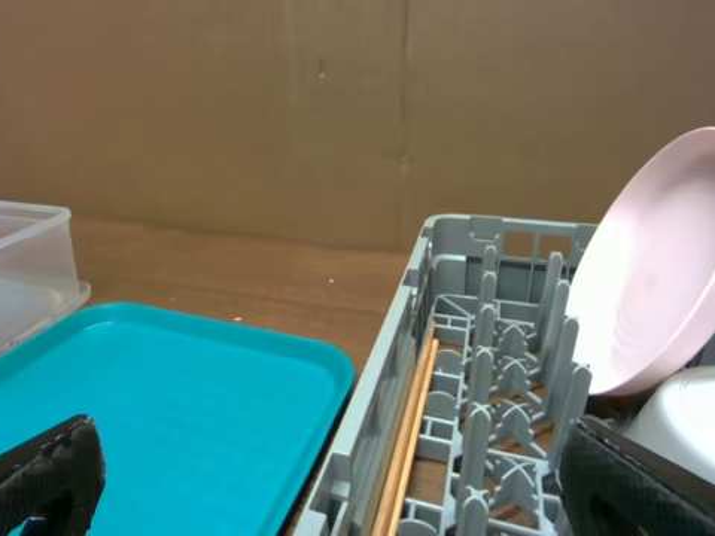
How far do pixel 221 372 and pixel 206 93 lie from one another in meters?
0.401

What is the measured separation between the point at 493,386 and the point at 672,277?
148 mm

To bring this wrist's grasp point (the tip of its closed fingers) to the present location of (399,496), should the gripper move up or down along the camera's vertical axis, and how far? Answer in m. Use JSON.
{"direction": "down", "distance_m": 0.094}

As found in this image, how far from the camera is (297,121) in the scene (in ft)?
1.999

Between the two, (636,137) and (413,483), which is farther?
(636,137)

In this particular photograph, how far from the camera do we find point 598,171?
53.8cm

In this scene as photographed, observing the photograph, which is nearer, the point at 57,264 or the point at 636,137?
the point at 57,264

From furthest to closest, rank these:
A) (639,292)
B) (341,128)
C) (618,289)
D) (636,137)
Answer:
(341,128)
(636,137)
(618,289)
(639,292)

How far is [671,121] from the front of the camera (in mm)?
500

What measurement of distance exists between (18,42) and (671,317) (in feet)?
2.901

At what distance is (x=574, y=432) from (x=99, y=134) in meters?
0.797

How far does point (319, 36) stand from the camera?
1.825 ft

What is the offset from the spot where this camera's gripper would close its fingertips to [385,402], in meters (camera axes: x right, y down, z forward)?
(0.021, 0.040, 0.175)

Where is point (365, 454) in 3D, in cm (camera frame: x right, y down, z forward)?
(0.4, 9.0, 23.3)

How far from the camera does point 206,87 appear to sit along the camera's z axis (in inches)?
24.68

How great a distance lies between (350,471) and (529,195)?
453 millimetres

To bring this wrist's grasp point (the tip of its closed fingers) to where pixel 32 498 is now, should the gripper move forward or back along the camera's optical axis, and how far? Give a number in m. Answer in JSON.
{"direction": "back", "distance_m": 0.023}

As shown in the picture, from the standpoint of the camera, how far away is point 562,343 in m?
0.324

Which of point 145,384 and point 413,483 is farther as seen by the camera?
point 145,384

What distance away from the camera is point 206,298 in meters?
0.532

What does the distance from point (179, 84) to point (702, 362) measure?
2.120 ft

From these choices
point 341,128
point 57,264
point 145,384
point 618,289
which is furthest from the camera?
point 341,128

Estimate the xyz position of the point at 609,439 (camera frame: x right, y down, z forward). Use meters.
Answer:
(0.043, 0.029, 0.084)

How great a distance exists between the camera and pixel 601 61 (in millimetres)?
494

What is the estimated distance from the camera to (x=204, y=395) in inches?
15.02

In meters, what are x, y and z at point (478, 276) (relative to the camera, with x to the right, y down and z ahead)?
(0.120, 0.008, 0.487)

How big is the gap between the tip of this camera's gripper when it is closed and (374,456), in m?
0.166
